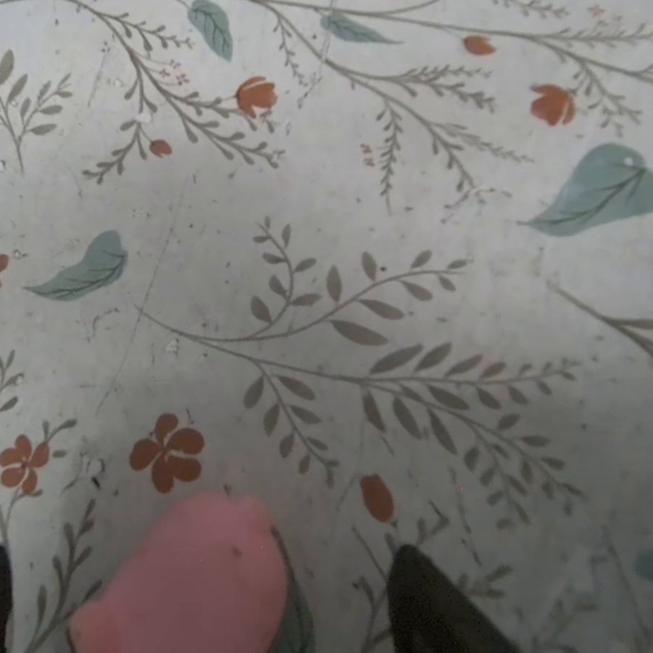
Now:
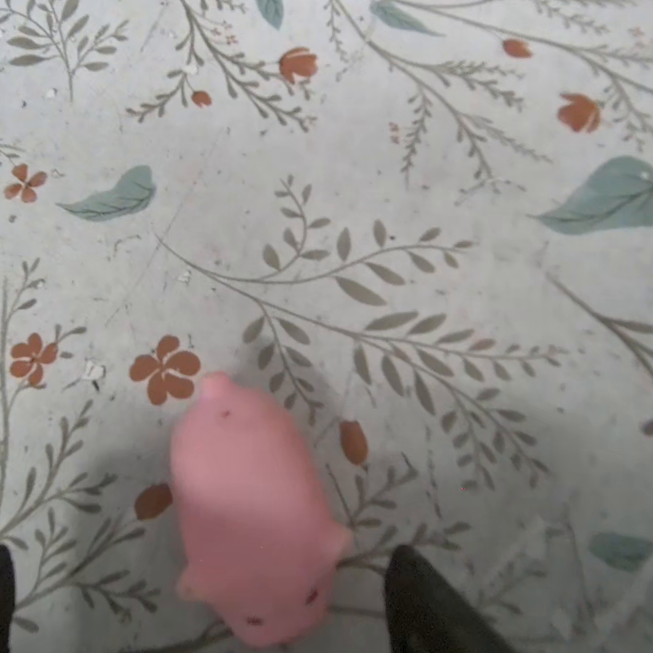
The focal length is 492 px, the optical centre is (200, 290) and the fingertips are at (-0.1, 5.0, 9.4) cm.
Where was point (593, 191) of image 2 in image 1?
[580, 186]
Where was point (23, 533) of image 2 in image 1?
out of view
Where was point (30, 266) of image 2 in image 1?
[5, 361]
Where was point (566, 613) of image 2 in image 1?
[624, 645]
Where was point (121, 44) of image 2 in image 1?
[66, 101]
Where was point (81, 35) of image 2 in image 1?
[23, 97]
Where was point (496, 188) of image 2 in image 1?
[481, 198]
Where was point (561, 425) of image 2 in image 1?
[587, 442]
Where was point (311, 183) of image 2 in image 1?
[290, 222]
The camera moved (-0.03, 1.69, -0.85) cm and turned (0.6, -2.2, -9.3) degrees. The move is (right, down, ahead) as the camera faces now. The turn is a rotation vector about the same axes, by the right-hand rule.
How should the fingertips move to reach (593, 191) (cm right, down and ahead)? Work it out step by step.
Match in image 1: (580, 186)
Lens distortion: small
With the camera's turn undone = (580, 186) rotated by (-0.6, 2.2, 9.3) degrees = (622, 254)
Disparity in y = 254 − 191 = 63 px
Pixels from centre = 254 − 290 = -36 px
Depth = (focal length × move down − pixels from centre × move ahead) ÷ disparity = (492 × 1.69 − (-36) × (-0.85)) ÷ 63 = (831.48 − 30.6) ÷ 63 = 800.88 ÷ 63 = 12.7 cm
Right of the camera ≈ 10.2 cm
Down from the camera ≈ -2.4 cm
Offset = (right, down, depth) − fingertips = (10.2, -2.4, 12.7) − (-0.1, 5.0, 9.4) = (10.3, -7.4, 3.3) cm
Would closing now pinch that exact spot? no
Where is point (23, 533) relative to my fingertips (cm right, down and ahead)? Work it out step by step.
Match in image 1: out of view, so can't triangulate
Estimated depth ≈ 11.8 cm
Right of the camera ≈ -4.2 cm
Down from the camera ≈ 5.5 cm
Offset = (right, down, depth) − fingertips = (-4.2, 5.5, 11.8) − (-0.1, 5.0, 9.4) = (-4.1, 0.5, 2.4) cm
Would closing now pinch that exact spot? no
